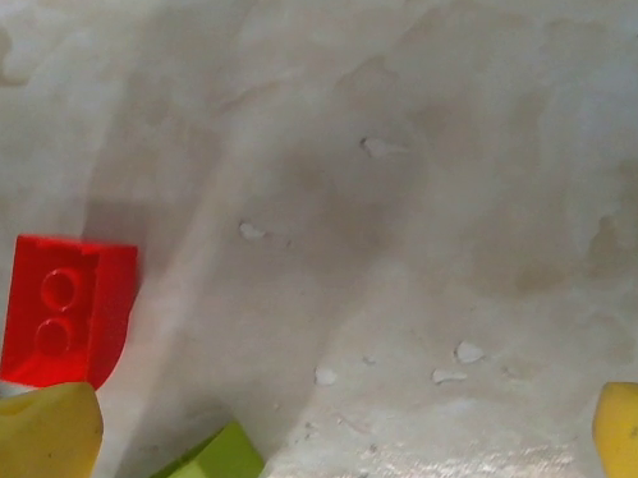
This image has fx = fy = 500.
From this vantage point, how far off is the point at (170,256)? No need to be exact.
around 7 inches
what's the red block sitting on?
the pale mottled surface
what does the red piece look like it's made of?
It looks like moulded plastic.
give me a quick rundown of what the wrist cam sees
A pale, mottled surface with some chips and marks takes up most of the view. A red toy brick is at the left edge and part of a green object shows at the bottom. Yellow gripper fingertips poke in at the lower left and lower right corners.
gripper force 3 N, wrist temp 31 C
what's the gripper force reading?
3 N
